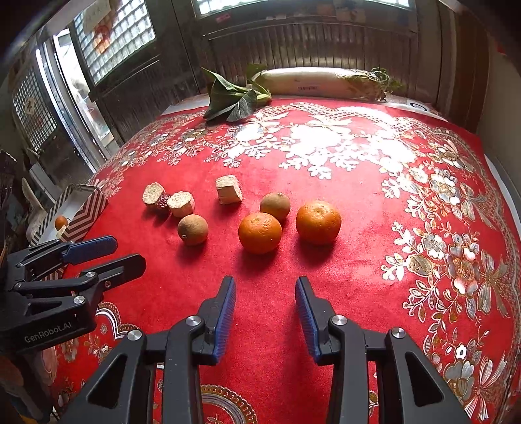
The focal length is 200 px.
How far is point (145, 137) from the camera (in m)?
0.40
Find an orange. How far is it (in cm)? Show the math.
Pixel: (259, 230)
Edges: (238, 233), (281, 233)
Size in pixels = 281 - 238 = 43 px
True size ≈ 3.2 cm
Distance from the camera = focal length · true size / size in pixels = 200 · 3.2 / 43 = 14.9 cm
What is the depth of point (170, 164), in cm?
27.5
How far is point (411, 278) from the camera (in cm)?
11.8
